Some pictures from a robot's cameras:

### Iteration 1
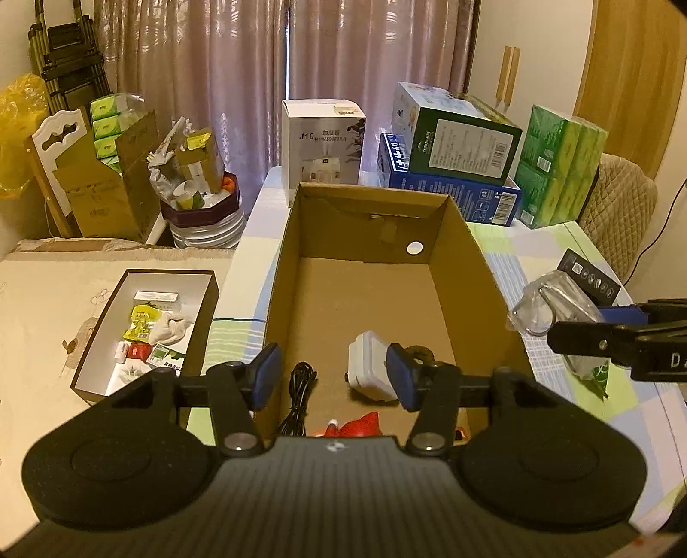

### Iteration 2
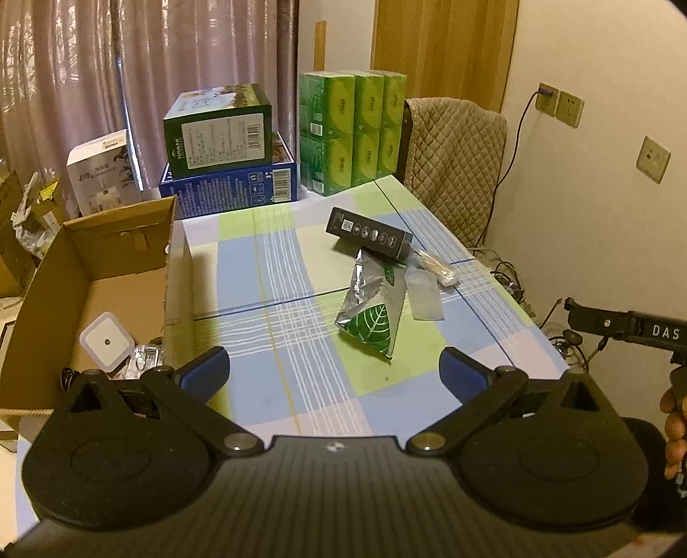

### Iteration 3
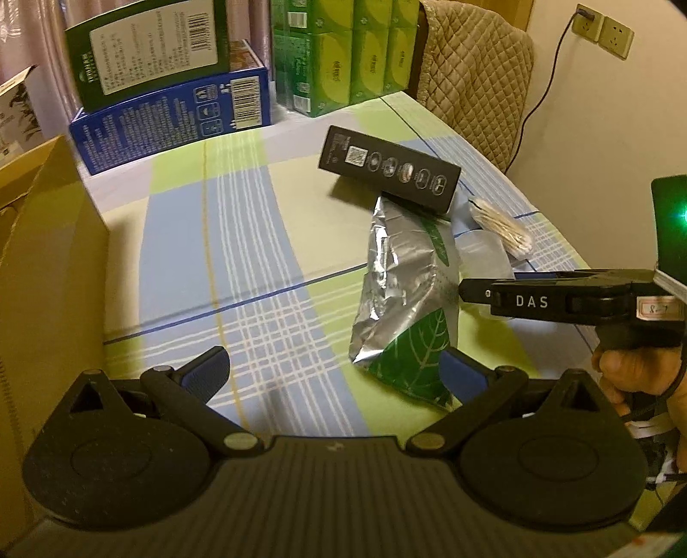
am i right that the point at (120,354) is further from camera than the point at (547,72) no
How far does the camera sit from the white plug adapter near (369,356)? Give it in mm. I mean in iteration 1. About 307 millimetres from the camera.
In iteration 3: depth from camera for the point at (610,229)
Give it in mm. Its depth is about 599 millimetres.
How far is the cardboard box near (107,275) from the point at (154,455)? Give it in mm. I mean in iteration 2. My estimate is 549 millimetres.
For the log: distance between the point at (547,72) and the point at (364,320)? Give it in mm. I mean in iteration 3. About 881 millimetres.
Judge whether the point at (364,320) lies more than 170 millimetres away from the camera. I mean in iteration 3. yes
